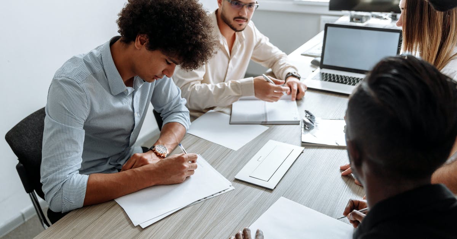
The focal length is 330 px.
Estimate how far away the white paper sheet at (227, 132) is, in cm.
134.9
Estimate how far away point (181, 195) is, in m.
0.985
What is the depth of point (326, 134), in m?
1.283
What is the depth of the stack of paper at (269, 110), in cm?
147.7
